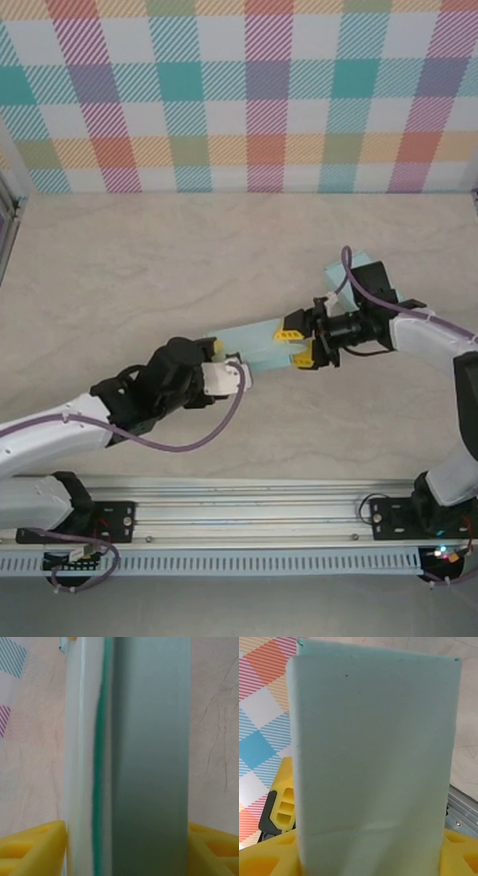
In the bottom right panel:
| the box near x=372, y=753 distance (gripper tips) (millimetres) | 44 |
